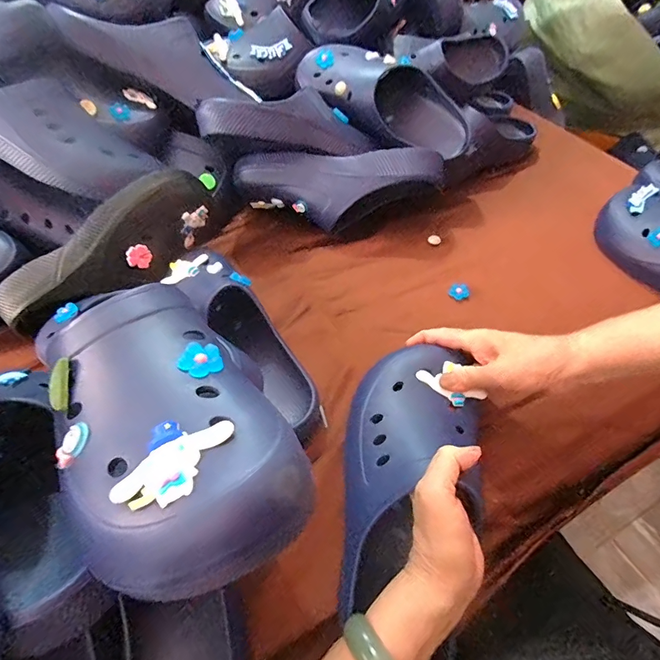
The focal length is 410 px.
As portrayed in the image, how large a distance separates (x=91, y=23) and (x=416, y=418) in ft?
2.103

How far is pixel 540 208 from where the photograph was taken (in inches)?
26.47

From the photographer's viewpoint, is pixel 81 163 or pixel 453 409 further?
pixel 81 163

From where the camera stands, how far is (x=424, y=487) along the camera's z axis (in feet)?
0.944

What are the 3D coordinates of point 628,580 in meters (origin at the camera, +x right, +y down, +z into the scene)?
(0.619, 0.519, 0.860)

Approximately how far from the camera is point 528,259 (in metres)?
0.648

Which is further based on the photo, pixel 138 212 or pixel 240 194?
pixel 240 194

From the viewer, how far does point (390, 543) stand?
362mm

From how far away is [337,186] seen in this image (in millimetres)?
561

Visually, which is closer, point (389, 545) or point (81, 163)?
point (389, 545)

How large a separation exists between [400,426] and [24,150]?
1.688ft

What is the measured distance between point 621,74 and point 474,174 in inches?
25.11

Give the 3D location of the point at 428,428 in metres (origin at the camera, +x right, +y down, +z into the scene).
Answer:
(0.085, 0.085, 0.357)

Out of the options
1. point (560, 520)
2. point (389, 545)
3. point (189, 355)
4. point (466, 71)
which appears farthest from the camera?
point (466, 71)

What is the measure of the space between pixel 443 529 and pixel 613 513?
928mm

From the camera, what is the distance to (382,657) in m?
0.258

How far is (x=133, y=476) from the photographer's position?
0.632 ft

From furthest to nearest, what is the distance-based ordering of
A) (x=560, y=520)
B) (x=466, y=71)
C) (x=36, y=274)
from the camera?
(x=466, y=71), (x=36, y=274), (x=560, y=520)

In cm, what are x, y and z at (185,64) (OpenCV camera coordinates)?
(-20.1, -36.8, 57.6)

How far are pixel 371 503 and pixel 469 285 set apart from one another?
327 millimetres

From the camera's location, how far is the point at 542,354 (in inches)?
13.52

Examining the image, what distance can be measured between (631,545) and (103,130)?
1.250 meters

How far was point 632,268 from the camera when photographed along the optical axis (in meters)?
0.549
